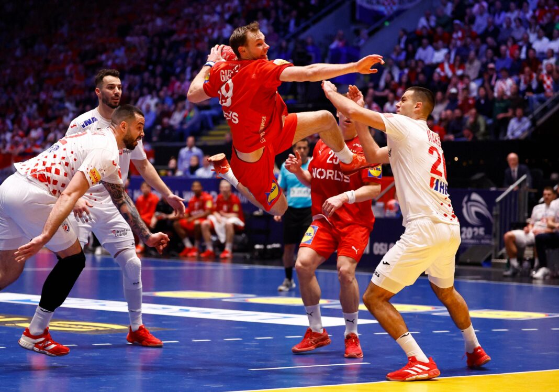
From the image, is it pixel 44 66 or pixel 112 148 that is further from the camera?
pixel 44 66

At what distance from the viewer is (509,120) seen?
19.0 m

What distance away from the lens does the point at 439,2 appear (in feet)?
84.1

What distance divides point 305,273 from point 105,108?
2474mm

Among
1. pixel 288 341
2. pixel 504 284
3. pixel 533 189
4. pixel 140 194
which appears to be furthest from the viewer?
pixel 140 194

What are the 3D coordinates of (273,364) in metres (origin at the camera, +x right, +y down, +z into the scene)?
(-0.05, 1.36, 7.01)

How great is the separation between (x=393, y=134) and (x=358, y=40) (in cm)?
2144

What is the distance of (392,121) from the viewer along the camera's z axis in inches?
261

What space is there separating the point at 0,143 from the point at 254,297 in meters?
24.6

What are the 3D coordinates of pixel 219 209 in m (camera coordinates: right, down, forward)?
(-1.37, 0.31, 19.73)

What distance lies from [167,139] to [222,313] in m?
16.2

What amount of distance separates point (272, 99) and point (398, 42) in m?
18.7

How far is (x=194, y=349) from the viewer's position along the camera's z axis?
773 cm

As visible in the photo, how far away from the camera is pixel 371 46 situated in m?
26.3

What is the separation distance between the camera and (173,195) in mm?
8148

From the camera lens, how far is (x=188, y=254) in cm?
2014

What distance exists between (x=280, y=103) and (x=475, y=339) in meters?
2.49

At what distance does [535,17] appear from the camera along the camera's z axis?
21.4 metres

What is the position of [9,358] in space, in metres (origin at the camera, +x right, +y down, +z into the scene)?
(-2.19, 1.31, 7.05)

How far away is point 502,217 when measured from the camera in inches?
656

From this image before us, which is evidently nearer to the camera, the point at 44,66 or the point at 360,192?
the point at 360,192

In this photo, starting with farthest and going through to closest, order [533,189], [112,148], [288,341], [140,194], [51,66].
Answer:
[51,66] > [140,194] > [533,189] > [288,341] > [112,148]

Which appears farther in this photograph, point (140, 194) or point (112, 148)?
point (140, 194)
